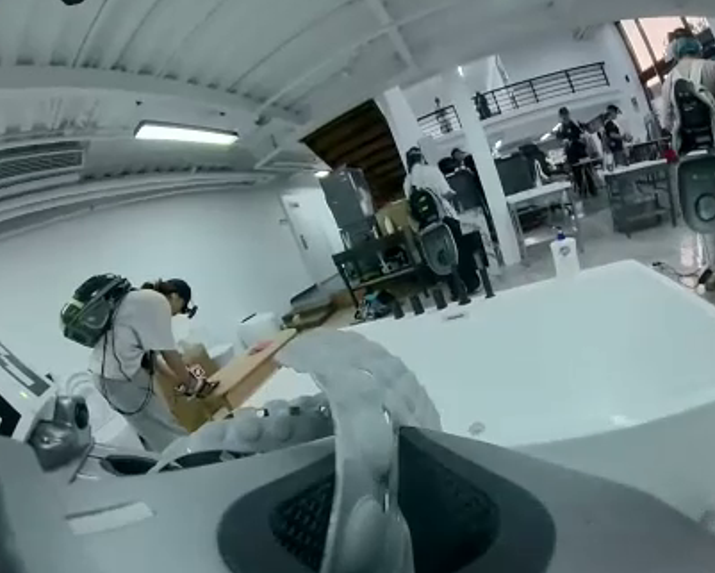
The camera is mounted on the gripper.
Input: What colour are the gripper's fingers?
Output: Pale grey or white
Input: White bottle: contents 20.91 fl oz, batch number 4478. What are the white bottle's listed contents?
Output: 20.91 fl oz
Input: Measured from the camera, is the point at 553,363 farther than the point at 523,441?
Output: yes
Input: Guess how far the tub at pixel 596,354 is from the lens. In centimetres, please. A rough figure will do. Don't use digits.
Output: forty-five centimetres
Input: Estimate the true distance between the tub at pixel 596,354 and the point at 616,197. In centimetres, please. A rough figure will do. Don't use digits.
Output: three hundred thirteen centimetres
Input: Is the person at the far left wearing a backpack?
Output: Yes, the person at the far left is wearing a backpack.
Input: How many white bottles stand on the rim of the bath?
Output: There is one white bottle on the rim.
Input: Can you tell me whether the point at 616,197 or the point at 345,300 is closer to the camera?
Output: the point at 616,197
